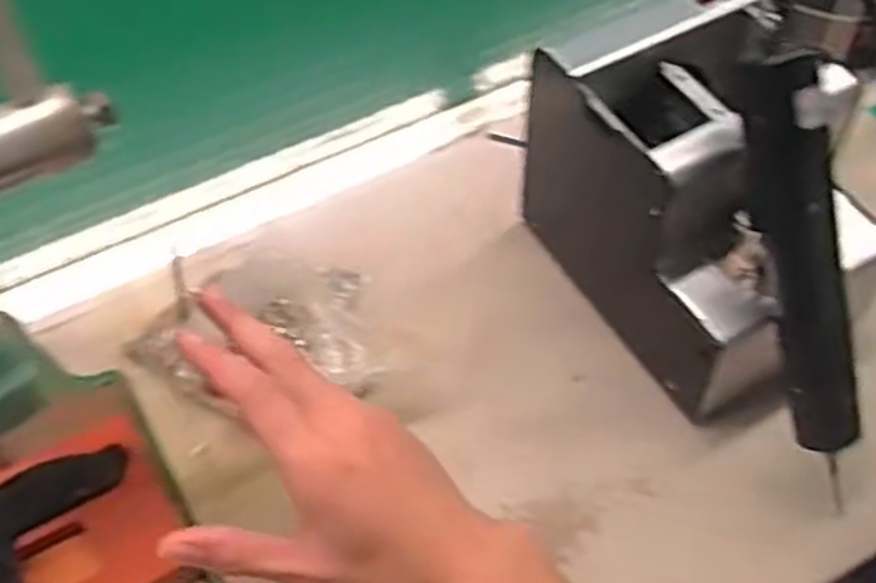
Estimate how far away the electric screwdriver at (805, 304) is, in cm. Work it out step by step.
Opposite edges: (790, 55), (839, 513)
True size across the line of sight ≈ 22.2 cm
Size in the image = √((839 - 790)² + (513 - 55)²) = 461 px
Focal length ≈ 1000 px
Distance from the camera = focal length · true size / size in the image = 1000 · 22.2 / 461 = 48.2 cm
